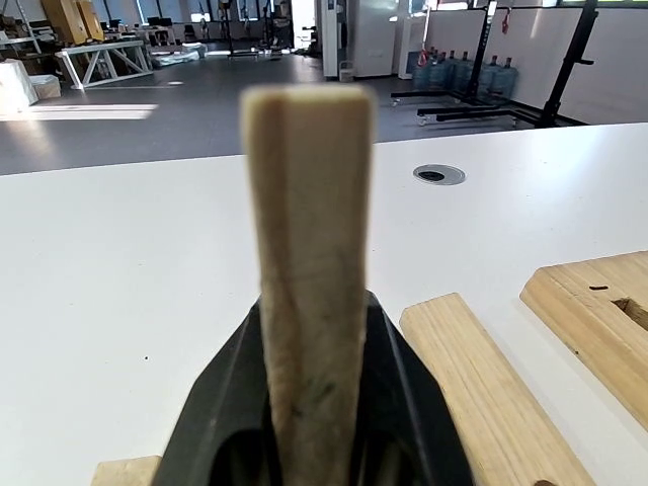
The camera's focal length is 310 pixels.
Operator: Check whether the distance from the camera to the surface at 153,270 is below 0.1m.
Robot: No
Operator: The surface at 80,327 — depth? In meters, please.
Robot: 0.166m
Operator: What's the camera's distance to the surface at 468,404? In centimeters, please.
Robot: 11.2cm
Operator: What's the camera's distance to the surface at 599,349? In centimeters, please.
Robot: 13.9cm
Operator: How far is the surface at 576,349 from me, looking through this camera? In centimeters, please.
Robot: 14.9cm
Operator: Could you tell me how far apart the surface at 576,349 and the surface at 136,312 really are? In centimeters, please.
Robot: 22.9cm
